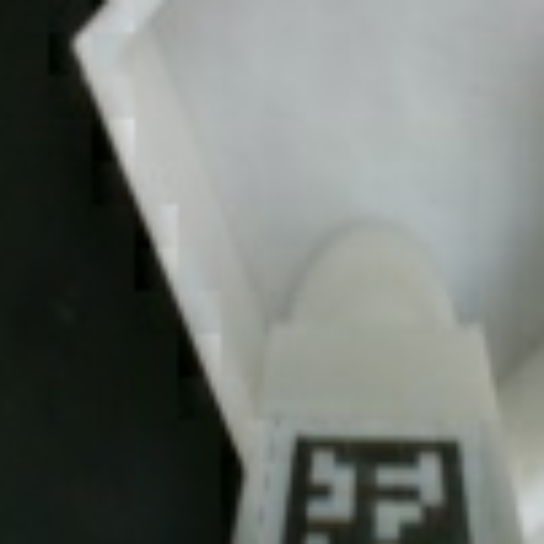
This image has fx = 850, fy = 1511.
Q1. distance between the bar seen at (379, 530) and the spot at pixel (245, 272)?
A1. 76 mm

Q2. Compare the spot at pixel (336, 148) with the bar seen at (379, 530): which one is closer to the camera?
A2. the bar seen at (379, 530)

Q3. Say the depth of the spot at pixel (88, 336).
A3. 158 mm

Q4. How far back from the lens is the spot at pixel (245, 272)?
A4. 153 mm

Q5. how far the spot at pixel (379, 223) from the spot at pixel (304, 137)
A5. 16 mm

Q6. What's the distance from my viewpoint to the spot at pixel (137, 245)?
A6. 155 mm

